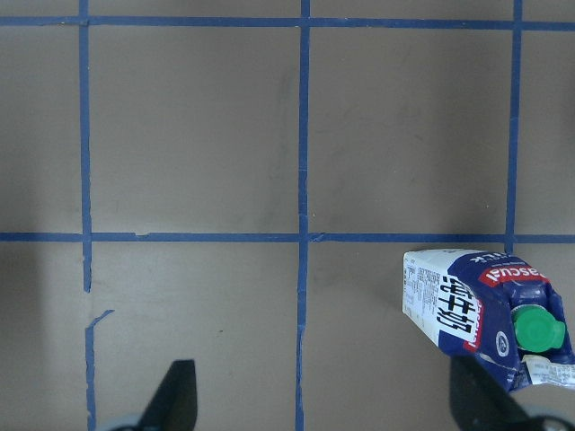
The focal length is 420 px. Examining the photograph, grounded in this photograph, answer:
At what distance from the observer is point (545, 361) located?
0.29m

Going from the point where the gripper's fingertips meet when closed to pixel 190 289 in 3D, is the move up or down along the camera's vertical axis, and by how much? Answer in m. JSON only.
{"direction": "down", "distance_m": 0.028}

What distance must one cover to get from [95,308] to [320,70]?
14.57 inches

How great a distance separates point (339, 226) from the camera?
47.2cm

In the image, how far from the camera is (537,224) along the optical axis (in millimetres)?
475

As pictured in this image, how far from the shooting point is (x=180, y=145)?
18.20 inches

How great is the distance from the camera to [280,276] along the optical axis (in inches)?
18.70

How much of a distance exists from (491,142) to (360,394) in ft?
1.07

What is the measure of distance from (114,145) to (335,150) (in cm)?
24.6

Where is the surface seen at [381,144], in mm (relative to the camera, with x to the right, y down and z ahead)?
(99, -77, 466)

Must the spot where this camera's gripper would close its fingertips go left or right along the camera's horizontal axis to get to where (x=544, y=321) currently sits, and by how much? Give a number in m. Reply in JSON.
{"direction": "right", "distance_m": 0.164}

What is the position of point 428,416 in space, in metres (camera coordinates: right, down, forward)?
(0.160, 0.241, 0.490)

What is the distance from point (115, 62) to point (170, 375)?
419mm

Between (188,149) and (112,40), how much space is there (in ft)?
0.47

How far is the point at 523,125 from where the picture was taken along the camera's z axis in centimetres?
46.6

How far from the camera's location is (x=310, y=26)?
45.5 centimetres

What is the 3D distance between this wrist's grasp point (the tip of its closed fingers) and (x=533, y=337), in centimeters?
20.5

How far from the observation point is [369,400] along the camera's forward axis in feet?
1.60

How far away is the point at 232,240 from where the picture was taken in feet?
1.55

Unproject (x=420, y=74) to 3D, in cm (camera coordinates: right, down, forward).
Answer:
(14.2, -15.4, 46.0)

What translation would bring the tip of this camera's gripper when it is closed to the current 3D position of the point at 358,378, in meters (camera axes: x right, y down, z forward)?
(0.066, 0.134, 0.326)

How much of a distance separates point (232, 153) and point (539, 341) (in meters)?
0.34
